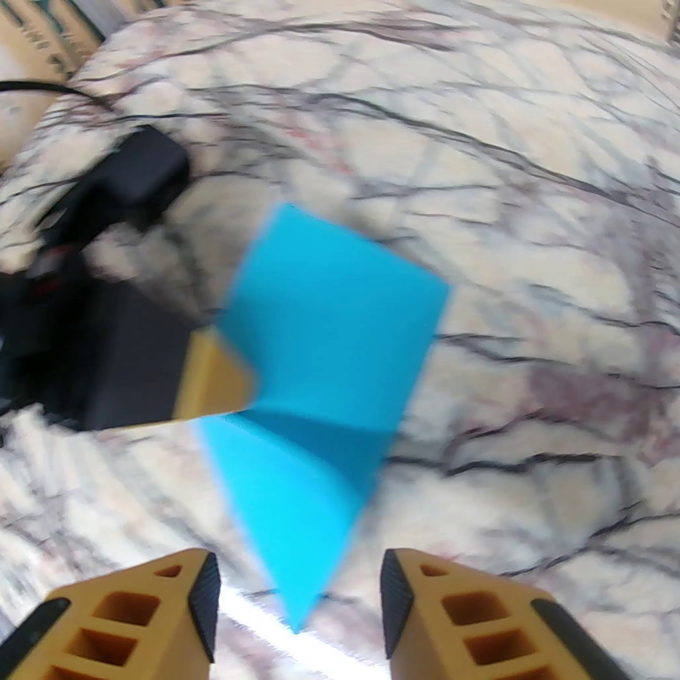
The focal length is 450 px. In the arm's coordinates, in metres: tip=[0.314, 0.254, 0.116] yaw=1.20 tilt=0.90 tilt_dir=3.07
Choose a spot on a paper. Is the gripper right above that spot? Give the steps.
Paper: pixel (331, 317)
Going straight down, the gripper lands at: (395, 533)
Error right in the image ≈ -0.020 m
Error up in the image ≈ 0.098 m
Image right, in the arm's axes = (cos(yaw), sin(yaw)) = (cos(1.20), sin(1.20)) = (0.362, 0.932)
Image up, in the arm's axes = (-sin(yaw), cos(yaw)) = (-0.932, 0.362)
Move = error right × image right + error up × image up = -0.020 × (0.362, 0.932) + 0.098 × (-0.932, 0.362) = (-0.099, 0.017) m
New position = tip + move = (0.314, 0.254) + (-0.099, 0.017) = (0.215, 0.271) m
Distance to move = √((-0.099)² + 0.017²) = 0.100 m
Lined up (within 0.02 m)? 0.100 ≥ 0.02, so no
